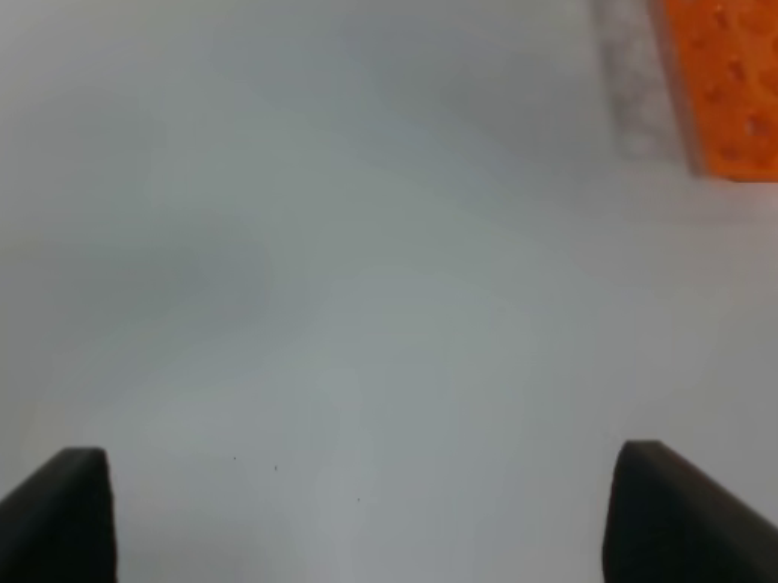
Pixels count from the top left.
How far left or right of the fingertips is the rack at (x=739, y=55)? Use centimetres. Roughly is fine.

Right 17 centimetres

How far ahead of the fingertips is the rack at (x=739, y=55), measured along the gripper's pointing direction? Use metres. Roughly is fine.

0.30 metres

